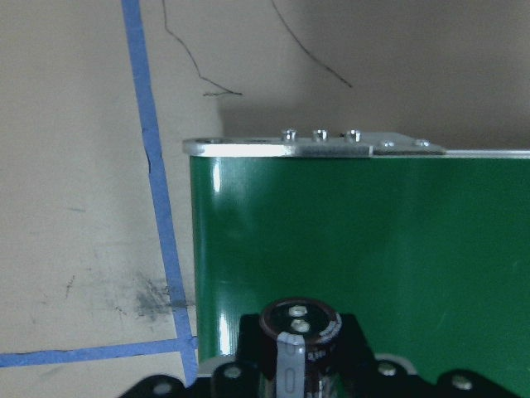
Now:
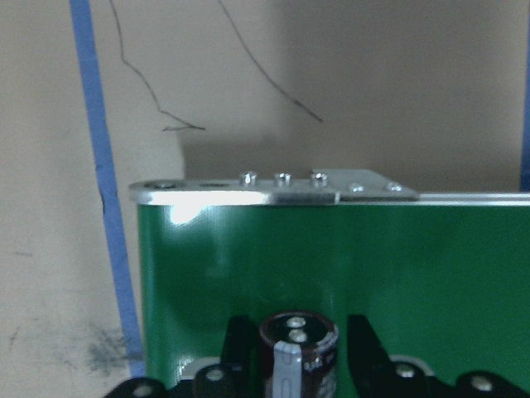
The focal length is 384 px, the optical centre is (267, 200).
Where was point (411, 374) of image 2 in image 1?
on the gripper
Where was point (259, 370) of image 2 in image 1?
on the gripper
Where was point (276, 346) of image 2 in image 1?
on the gripper
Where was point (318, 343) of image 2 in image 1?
on the gripper
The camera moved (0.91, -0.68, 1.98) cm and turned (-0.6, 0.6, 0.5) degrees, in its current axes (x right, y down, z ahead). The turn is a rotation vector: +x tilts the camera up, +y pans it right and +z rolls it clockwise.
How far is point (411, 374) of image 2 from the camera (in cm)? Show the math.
In image 1: it moves with the camera, so can't triangulate
Depth by eye ≈ 10.7 cm
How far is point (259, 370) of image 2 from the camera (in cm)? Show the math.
In image 1: it moves with the camera, so can't triangulate
Depth by eye ≈ 14.0 cm
